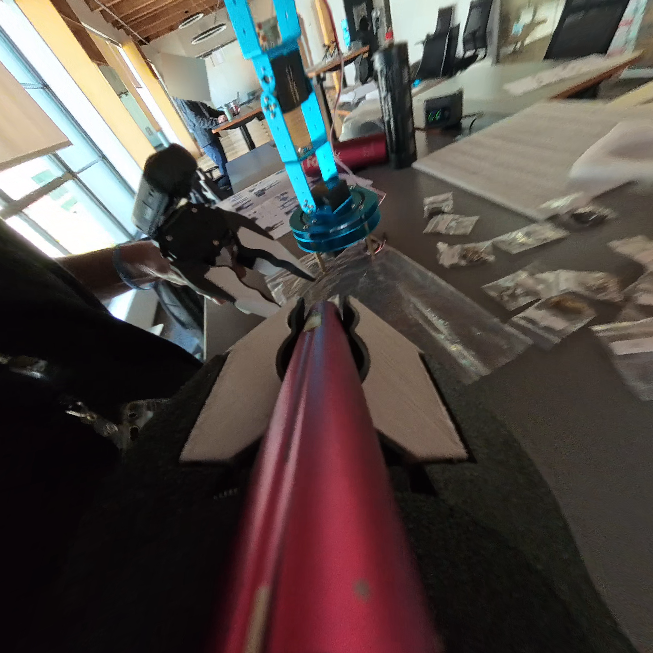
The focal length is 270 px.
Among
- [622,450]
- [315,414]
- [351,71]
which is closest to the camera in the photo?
[315,414]

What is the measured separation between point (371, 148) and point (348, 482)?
0.657 meters

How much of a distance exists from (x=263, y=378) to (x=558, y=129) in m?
0.637

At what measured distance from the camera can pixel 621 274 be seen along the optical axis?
244mm

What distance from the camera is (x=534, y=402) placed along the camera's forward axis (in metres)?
0.200

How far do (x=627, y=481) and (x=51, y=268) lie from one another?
18.57 inches

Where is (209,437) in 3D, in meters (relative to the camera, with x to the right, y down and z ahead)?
(-0.029, 0.027, 0.067)

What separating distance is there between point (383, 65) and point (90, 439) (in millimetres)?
633

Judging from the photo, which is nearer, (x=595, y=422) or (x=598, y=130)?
(x=595, y=422)

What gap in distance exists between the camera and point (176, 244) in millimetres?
278

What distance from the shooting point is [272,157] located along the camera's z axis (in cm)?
278.3

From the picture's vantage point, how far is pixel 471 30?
4010 millimetres

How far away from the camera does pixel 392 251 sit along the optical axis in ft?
1.244

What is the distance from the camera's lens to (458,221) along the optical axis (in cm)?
37.4

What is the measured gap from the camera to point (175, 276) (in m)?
0.324

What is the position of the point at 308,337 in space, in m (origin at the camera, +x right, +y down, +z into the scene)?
(-0.006, 0.004, 0.093)

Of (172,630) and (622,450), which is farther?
(622,450)
